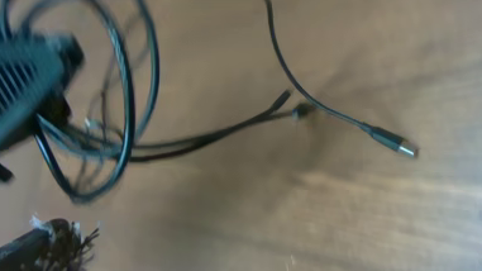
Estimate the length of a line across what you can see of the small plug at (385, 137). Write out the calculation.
True size ≈ 5.4 cm
Edges: (363, 128), (418, 152)
Apparent size = √((418 - 363)² + (152 - 128)²) = 60 px
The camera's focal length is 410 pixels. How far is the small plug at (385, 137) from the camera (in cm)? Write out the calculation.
Depth = focal length × true size / apparent size = 410 × 5.4 / 60 = 36.9 cm
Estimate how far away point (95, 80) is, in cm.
82.1
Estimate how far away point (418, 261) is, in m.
0.320
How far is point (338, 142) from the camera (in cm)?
40.0
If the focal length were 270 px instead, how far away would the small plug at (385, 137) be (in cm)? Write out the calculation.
Depth = focal length × true size / apparent size = 270 × 5.4 / 60 = 24.3 cm
